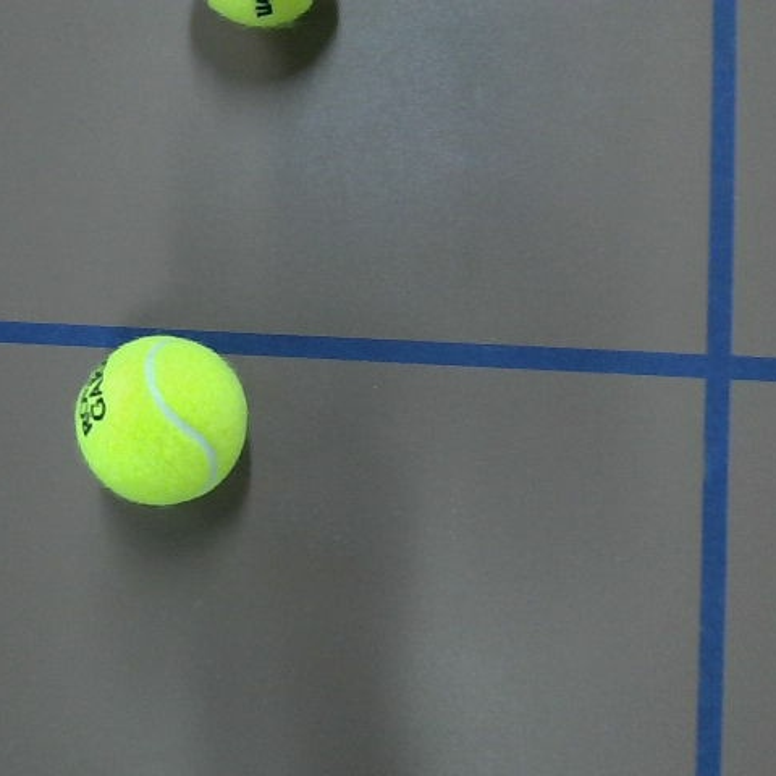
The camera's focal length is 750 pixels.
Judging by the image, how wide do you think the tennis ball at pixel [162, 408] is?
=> About 0.066 metres.
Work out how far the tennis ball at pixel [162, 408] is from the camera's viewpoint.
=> About 0.274 metres.
